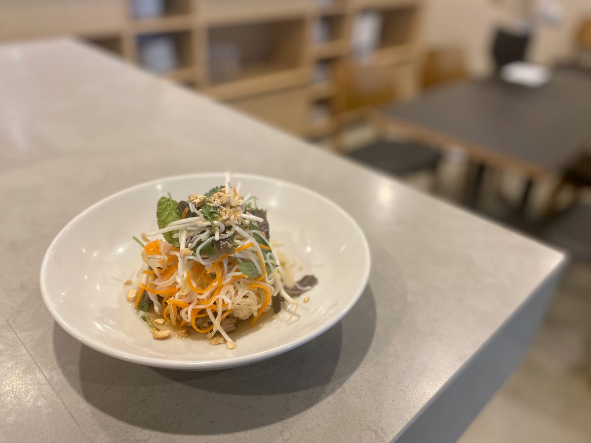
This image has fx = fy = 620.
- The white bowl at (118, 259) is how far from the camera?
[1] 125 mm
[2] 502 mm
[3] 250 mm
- [2] 502 mm
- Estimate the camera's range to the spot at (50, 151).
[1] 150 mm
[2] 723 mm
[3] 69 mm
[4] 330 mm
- [2] 723 mm
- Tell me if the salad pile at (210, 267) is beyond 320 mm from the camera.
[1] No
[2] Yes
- [2] Yes
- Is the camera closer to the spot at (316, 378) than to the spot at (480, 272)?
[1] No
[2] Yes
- [2] Yes
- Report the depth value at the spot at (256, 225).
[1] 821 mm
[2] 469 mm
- [2] 469 mm
